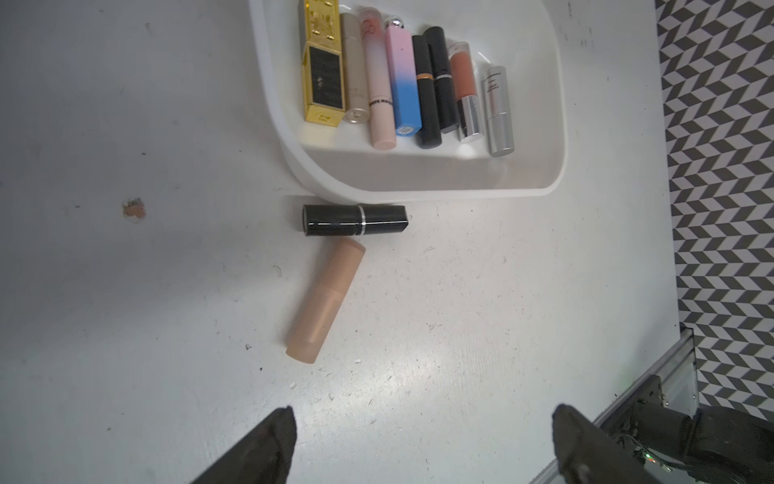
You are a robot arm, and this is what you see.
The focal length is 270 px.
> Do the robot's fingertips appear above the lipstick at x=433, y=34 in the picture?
no
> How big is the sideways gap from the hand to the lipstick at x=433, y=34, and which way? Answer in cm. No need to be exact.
right 2cm
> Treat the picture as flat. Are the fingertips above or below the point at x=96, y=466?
above
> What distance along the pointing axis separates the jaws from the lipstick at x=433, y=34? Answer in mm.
242mm
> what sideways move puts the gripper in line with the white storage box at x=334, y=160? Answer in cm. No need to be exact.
left 6cm
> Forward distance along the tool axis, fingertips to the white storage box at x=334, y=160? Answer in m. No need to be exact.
0.16m
